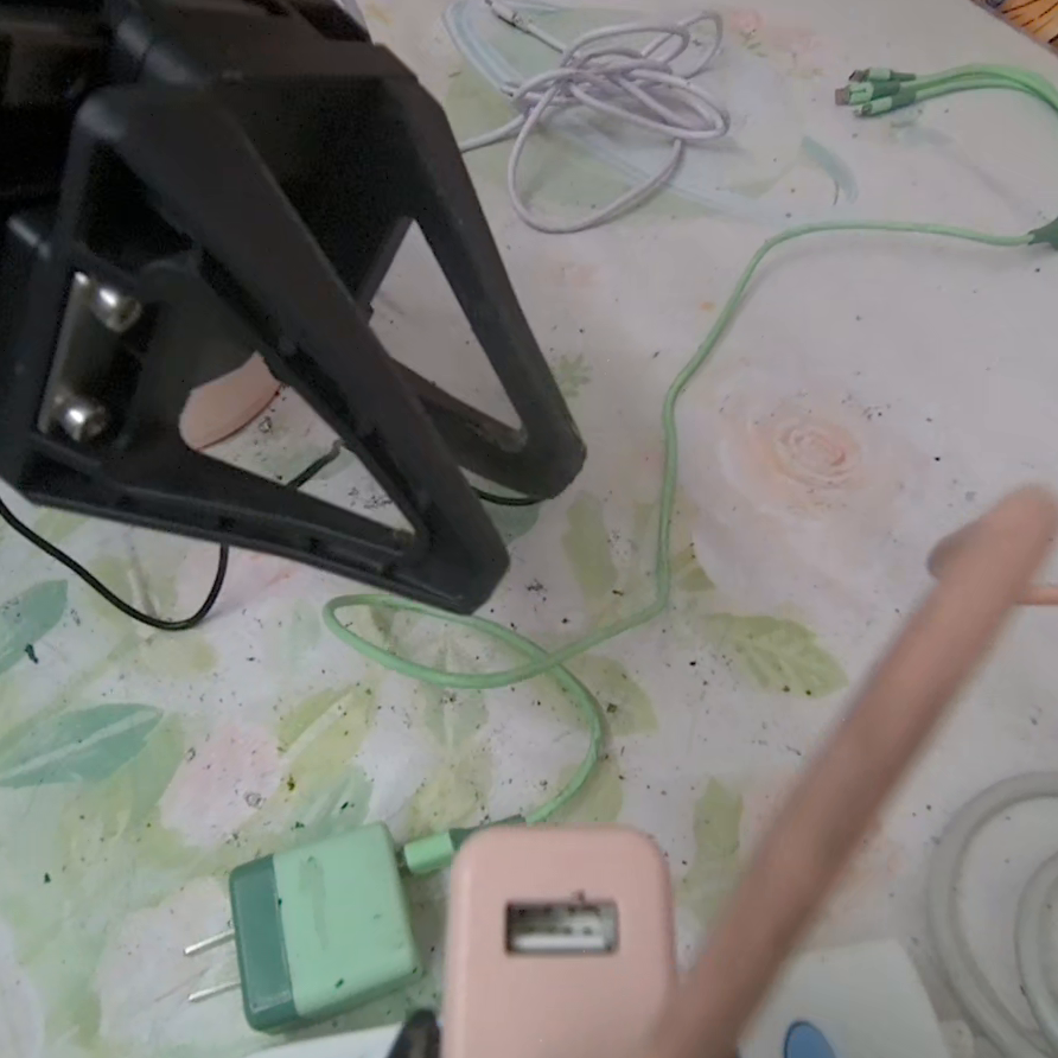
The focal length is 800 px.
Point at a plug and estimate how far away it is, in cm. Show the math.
Location: (326, 944)
Edge pixels: (236, 955), (406, 903)
Size in the image = √((406 − 236)² + (955 − 903)²) = 178 px
Physical size ≈ 4.6 cm
Depth = focal length × physical size ÷ size in the image = 800 × 4.6 ÷ 178 = 20.7 cm
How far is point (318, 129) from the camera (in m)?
0.149
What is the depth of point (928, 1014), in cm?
20.5
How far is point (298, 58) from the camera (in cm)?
13.8
